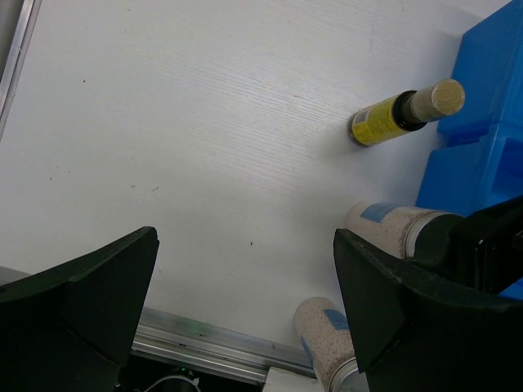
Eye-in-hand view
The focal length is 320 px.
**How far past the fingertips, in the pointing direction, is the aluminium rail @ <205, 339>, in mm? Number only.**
35

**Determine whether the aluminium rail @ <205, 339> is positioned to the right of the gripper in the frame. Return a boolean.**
false

